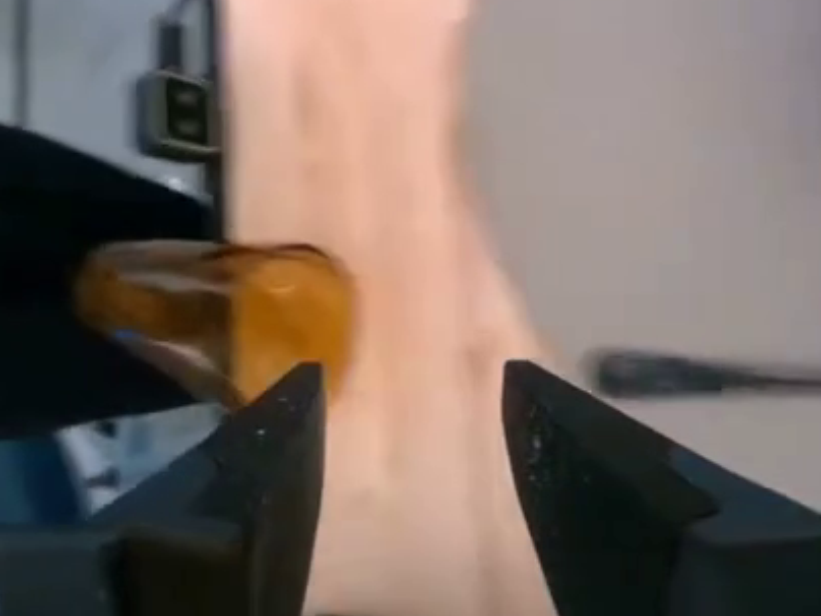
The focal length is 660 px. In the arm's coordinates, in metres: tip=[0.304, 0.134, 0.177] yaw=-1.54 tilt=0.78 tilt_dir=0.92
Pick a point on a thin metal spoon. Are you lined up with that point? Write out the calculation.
Thin metal spoon: pixel (637, 373)
Where the gripper would land if lowered straight down: (673, 358)
Error right in the image ≈ -0.013 m
Error up in the image ≈ -0.007 m
Image right, in the arm's axes = (cos(yaw), sin(yaw)) = (cos(-1.54), sin(-1.54)) = (0.031, -1.000)
Image up, in the arm's axes = (-sin(yaw), cos(yaw)) = (1.000, 0.031)
Move = error right · image right + error up · image up = -0.013 · (0.031, -1.000) + (-0.007) · (1.000, 0.031) = (-0.007, 0.013) m
Goal = tip + move = (0.304, 0.134) + (-0.007, 0.013) = (0.297, 0.147) m
Length of the move = √((-0.007)² + 0.013²) = 0.015 m
Lined up (within 0.02 m)? 0.015 < 0.02, so yes
